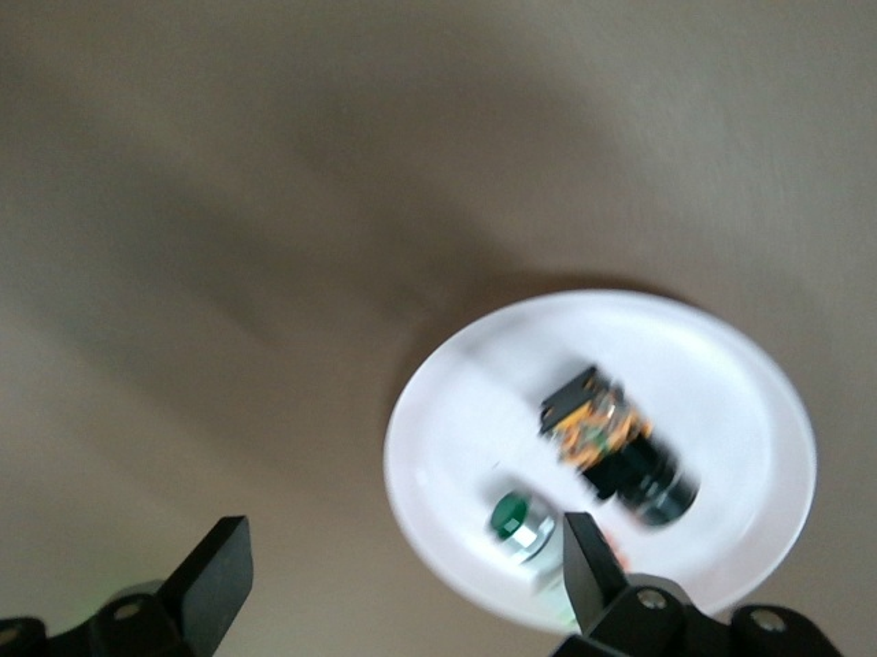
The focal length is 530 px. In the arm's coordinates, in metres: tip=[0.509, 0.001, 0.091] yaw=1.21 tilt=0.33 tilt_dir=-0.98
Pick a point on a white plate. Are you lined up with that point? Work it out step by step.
White plate: pixel (452, 411)
Where the gripper would land: (453, 390)
Error right in the image ≈ 0.000 m
Error up in the image ≈ -0.013 m
Image right, in the arm's axes = (cos(yaw), sin(yaw)) = (cos(1.21), sin(1.21)) = (0.353, 0.936)
Image up, in the arm's axes = (-sin(yaw), cos(yaw)) = (-0.936, 0.353)
Move = error right * image right + error up * image up = 0.000 * (0.353, 0.936) + (-0.013) * (-0.936, 0.353) = (0.012, -0.005) m
Goal = tip + move = (0.509, 0.001) + (0.012, -0.005) = (0.521, -0.004) m
Distance to move = sqrt(0.012^2 + (-0.005)^2) = 0.013 m
Lined up (within 0.02 m)? 0.013 < 0.02, so yes
